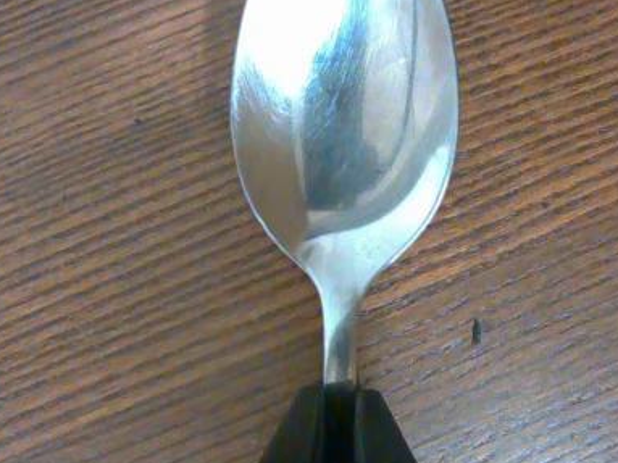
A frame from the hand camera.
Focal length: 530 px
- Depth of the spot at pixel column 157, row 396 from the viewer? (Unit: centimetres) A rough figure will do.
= 10
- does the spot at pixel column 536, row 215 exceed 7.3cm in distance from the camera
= Yes
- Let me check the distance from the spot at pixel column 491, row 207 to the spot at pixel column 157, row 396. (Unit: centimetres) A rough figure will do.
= 8
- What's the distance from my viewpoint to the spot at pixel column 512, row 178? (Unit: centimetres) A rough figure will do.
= 10
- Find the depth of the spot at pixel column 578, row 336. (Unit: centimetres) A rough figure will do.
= 10
